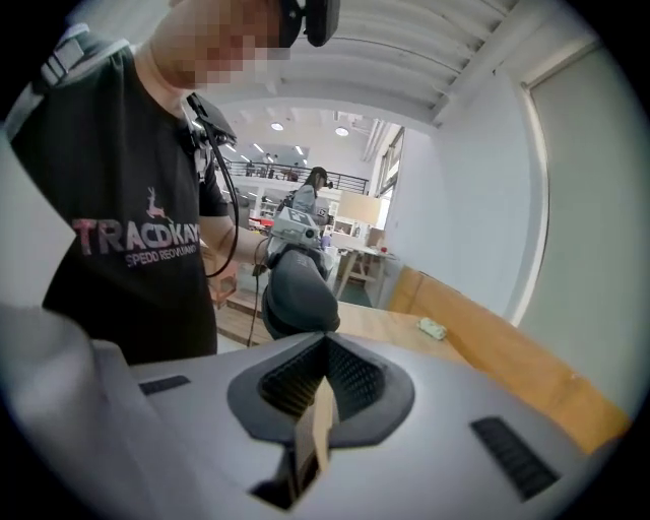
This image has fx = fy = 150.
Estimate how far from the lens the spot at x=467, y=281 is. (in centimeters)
76.7 centimeters from the camera.
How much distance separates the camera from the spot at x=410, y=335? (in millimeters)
It's roughly 685 millimeters from the lens.
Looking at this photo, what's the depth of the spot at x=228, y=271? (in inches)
That's 65.2 inches.
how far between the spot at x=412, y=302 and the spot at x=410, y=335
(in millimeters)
My estimate is 637 millimeters.
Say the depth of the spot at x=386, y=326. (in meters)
Estimated at 0.720 meters.
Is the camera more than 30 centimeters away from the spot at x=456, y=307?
yes
